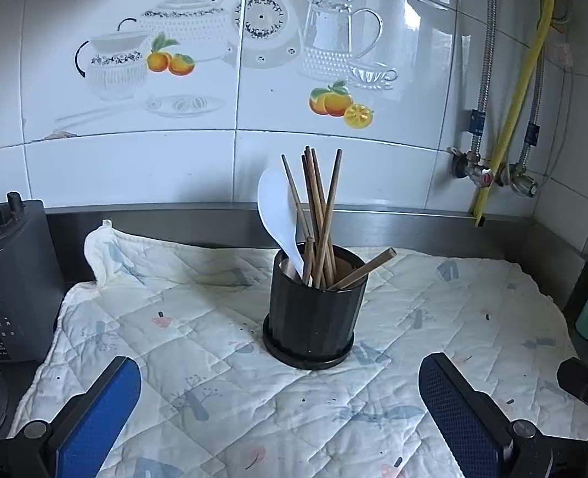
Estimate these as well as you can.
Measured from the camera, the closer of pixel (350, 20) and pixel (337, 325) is pixel (337, 325).
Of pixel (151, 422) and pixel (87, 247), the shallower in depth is pixel (151, 422).
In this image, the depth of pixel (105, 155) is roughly 41.9 centimetres.
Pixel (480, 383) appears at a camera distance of 35.4 centimetres.
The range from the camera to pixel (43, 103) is 35.8 centimetres.
